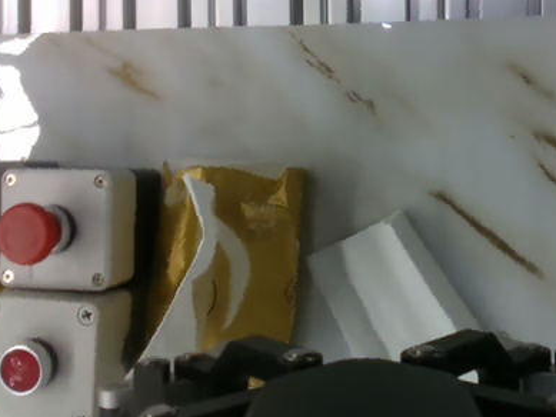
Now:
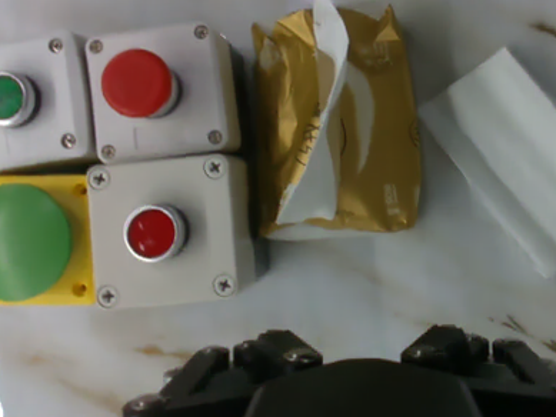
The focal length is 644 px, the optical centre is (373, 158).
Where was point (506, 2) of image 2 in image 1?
[411, 167]
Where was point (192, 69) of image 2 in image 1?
[86, 214]
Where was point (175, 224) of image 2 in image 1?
[40, 366]
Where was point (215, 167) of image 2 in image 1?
[87, 315]
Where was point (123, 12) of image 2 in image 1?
[63, 121]
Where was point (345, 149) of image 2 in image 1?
[213, 308]
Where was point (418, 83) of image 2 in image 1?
[317, 231]
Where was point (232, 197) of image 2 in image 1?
[100, 343]
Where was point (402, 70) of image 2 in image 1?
[286, 234]
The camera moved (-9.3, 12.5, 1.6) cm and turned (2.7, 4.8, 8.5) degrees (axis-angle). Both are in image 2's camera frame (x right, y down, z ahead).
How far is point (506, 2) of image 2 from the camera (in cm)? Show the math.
Same point in image 1: (411, 167)
Lens distortion: small
Without the rotation = (411, 167) rotated by (-2.7, -4.8, -8.5) degrees = (360, 196)
Parallax in y = 196 - 2 = 194 px
Pixels from centre = 196 - 158 = 38 px
Depth = (focal length * move down - pixels from centre * move ahead) / parallax = (644 * 12.5 - 38 * 1.6) / 194 = (8050 - 60.8) / 194 = 7989.2 / 194 = 41.2 cm
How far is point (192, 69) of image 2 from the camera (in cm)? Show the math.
Same point in image 1: (86, 214)
Lens distortion: small
Without the rotation = (86, 214) rotated by (-2.7, -4.8, -8.5) degrees = (31, 296)
Parallax in y = 296 - 69 = 227 px
Pixels from centre = 296 - 158 = 138 px
Depth = (focal length * move down - pixels from centre * move ahead) / parallax = (644 * 12.5 - 138 * 1.6) / 227 = (8050 - 220.8) / 227 = 7829.2 / 227 = 34.5 cm
